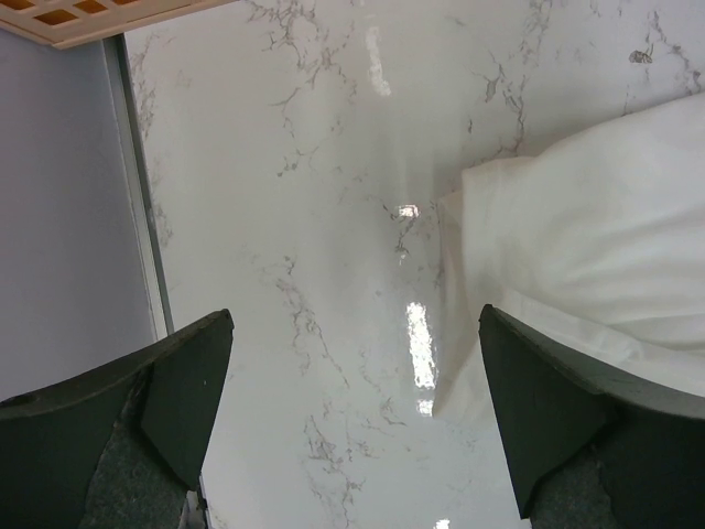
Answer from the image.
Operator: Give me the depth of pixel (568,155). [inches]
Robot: 8.9 inches
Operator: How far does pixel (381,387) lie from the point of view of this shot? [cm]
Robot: 27.1 centimetres
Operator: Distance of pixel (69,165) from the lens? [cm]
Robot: 28.7 centimetres
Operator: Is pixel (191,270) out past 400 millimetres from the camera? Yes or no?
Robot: No
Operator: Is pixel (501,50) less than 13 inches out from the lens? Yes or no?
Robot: Yes
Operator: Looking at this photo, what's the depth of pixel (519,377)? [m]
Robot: 0.112 metres
